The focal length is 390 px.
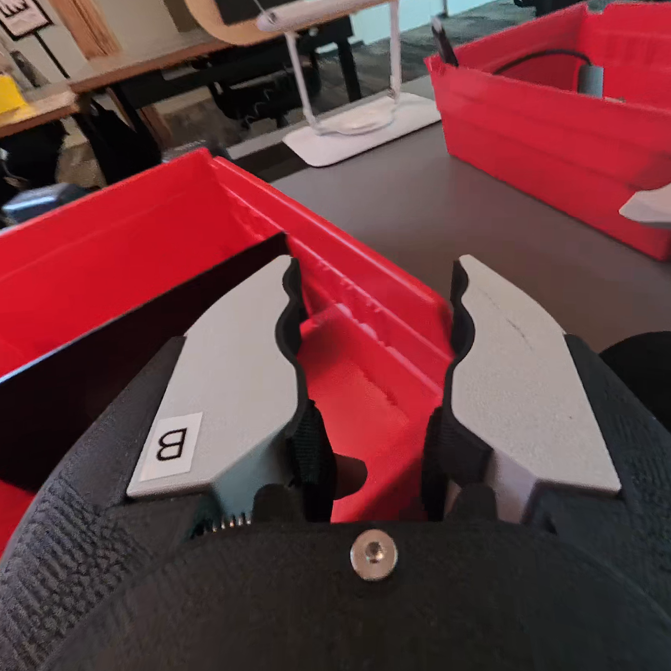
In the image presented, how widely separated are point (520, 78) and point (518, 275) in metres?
0.28

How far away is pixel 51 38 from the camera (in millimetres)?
3230

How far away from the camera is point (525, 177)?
0.32 m

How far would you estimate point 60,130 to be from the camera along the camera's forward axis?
1.59 m

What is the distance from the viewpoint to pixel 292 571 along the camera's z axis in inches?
2.09

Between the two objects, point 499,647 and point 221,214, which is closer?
point 499,647

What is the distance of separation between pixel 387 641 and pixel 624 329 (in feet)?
0.80

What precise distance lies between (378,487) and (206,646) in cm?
12.8

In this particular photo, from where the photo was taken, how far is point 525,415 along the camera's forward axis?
2.77 inches

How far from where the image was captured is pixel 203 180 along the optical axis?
0.33 metres

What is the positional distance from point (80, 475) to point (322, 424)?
16.7 cm

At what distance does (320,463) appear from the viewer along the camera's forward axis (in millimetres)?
179

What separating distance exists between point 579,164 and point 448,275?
12.5 centimetres

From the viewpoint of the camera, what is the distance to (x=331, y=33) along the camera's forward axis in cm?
147.5

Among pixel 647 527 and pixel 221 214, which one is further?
pixel 221 214

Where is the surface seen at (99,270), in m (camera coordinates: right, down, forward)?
(-0.180, -0.055, 0.321)

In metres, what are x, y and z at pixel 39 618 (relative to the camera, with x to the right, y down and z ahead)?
(-0.035, 0.033, 0.057)

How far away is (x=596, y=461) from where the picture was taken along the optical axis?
63 mm

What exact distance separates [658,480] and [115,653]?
2.97 inches

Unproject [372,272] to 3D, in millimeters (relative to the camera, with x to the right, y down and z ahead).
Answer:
(17, -29, 164)
